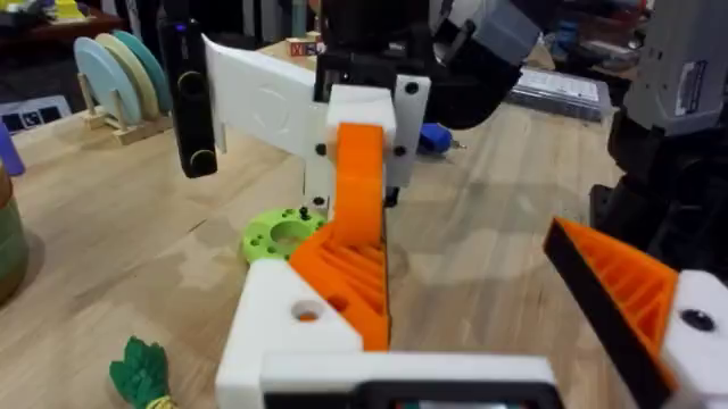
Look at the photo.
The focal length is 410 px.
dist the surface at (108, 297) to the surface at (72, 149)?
approximately 0.280 m
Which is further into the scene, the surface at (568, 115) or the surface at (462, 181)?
the surface at (568, 115)
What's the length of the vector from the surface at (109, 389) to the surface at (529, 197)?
approximately 0.485 m
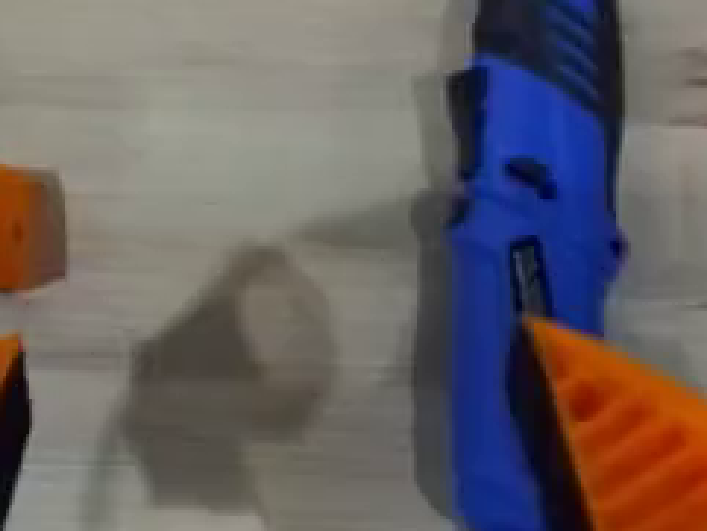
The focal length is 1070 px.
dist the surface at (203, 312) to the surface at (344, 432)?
approximately 0.064 m
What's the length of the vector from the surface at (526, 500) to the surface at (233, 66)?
approximately 0.174 m
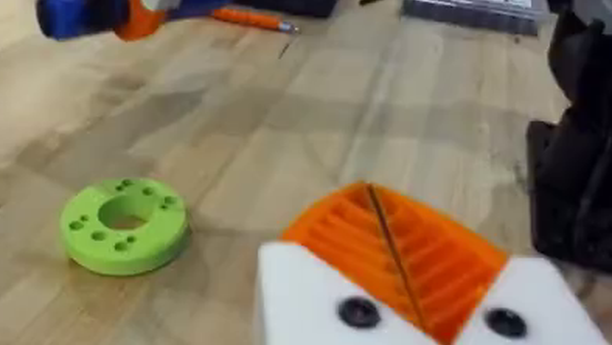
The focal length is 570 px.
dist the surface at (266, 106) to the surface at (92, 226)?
approximately 0.251 m
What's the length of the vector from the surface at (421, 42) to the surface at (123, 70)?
approximately 0.385 m
